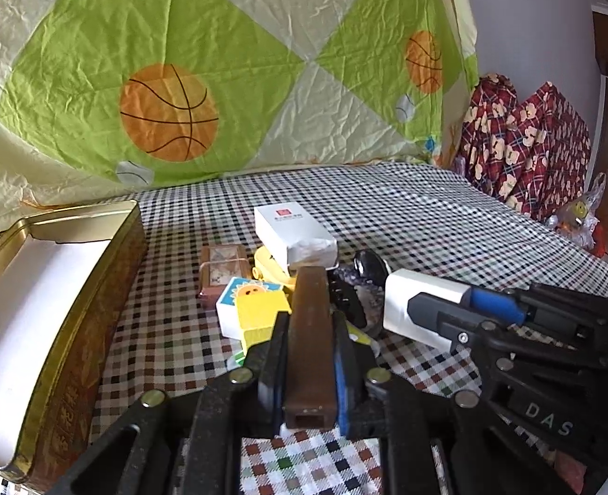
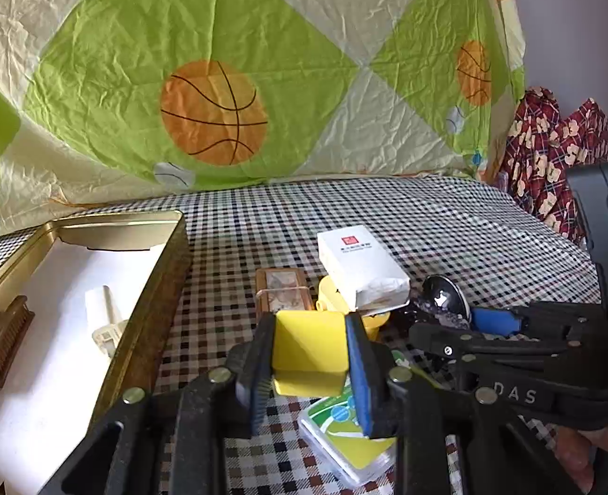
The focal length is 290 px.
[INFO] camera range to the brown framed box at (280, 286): 22.9 cm
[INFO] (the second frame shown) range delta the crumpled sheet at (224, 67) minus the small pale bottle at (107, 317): 17.8 cm
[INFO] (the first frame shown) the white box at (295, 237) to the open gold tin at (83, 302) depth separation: 6.0 cm
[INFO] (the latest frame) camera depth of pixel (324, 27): 34.3 cm
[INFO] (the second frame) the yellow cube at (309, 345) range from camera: 10.5 cm
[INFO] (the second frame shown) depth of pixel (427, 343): 15.9 cm
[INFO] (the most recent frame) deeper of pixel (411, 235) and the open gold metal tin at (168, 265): pixel (411, 235)
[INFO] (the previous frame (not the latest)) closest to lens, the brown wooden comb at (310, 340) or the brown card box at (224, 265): the brown wooden comb
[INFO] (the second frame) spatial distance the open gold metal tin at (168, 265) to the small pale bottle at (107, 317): 6.9 cm
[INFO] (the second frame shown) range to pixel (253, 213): 38.4 cm
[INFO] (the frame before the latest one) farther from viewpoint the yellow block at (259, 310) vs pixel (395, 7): pixel (395, 7)
